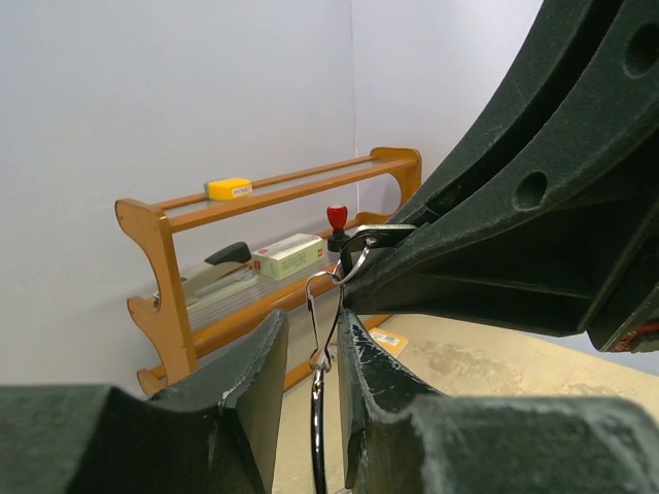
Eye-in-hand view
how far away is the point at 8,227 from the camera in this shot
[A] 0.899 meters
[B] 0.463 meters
[B] 0.463 meters
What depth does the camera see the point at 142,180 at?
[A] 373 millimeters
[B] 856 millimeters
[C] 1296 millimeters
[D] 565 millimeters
[D] 565 millimeters
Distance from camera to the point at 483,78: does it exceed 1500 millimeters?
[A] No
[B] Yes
[A] No
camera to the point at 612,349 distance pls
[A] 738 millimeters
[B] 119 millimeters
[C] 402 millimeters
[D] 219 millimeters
[B] 119 millimeters
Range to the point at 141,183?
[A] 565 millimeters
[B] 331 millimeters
[A] 565 millimeters
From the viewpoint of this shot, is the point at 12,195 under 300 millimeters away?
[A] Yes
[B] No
[B] No
